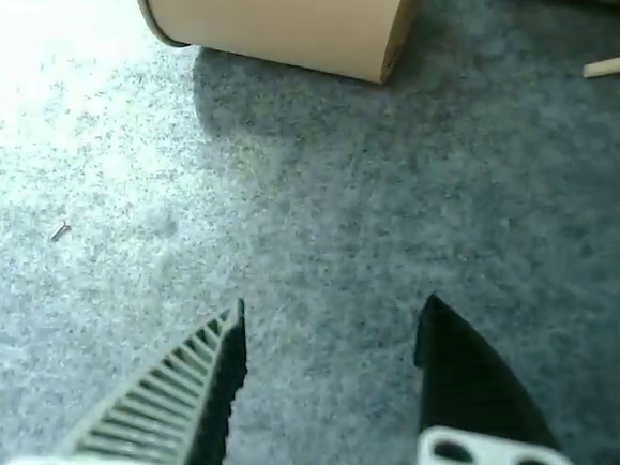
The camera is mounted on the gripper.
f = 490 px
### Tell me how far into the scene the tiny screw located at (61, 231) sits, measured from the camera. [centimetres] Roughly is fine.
About 19 centimetres from the camera.

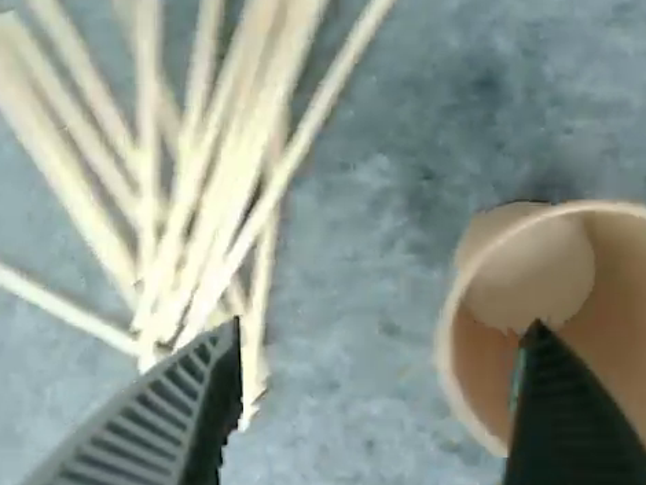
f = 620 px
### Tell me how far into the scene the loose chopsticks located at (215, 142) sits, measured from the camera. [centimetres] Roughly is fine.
About 23 centimetres from the camera.

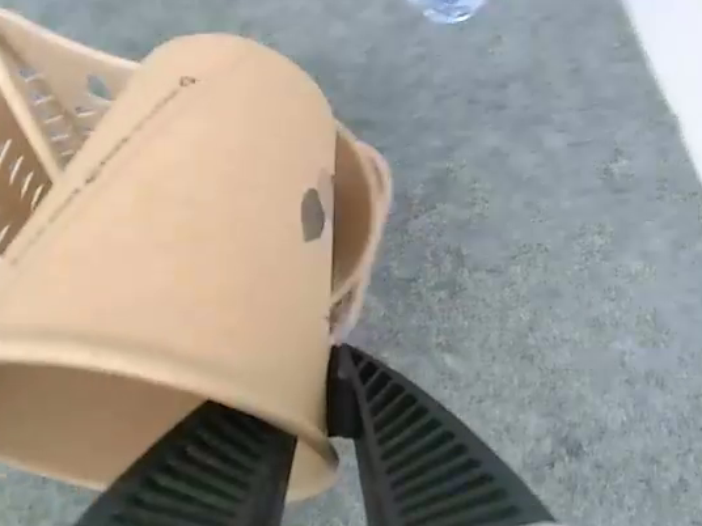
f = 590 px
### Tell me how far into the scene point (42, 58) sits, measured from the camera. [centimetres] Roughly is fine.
About 21 centimetres from the camera.

